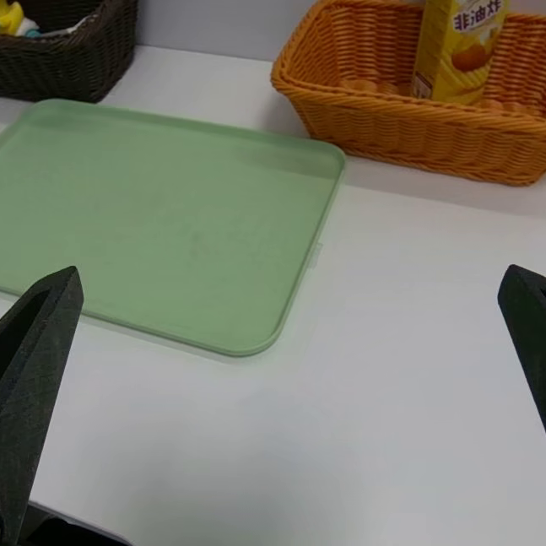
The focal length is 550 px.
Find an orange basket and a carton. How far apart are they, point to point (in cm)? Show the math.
Orange basket: at (448, 136), depth ~ 48.1 cm
Carton: at (456, 45), depth ~ 48.1 cm
Difference across the image ~ 8.1 cm
Depth difference = 48.1 - 48.1 = 0.0 cm
Total distance = sqrt(difference across the image**2 + depth difference**2) = sqrt(8.1**2 + 0.0**2) = 8.1 cm
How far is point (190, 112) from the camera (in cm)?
62.1
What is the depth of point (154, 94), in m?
0.652
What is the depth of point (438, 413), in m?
0.378
